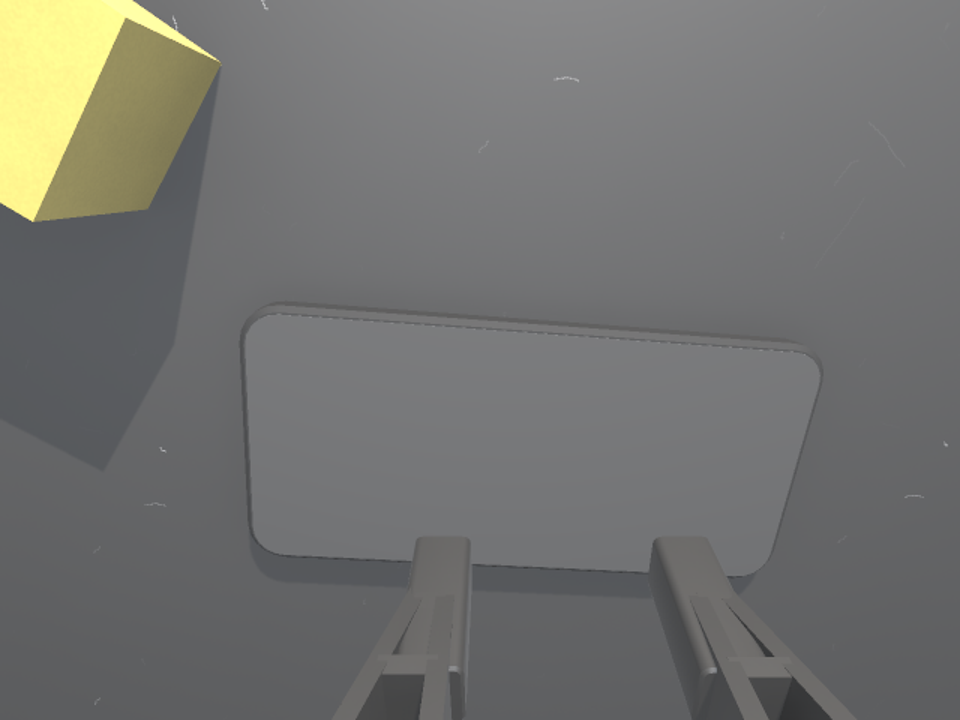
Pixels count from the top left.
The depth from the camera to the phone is 15.3 cm.
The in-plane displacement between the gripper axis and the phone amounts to 0.7 cm to the left and 0.1 cm up.
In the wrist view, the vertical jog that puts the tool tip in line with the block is 8.3 cm up.
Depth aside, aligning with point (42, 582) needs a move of 14.9 cm to the left and 4.9 cm down.
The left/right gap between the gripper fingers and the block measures 8.3 cm to the left.
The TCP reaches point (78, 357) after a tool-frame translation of 12.4 cm to the left, 2.1 cm up and 4.8 cm forward.
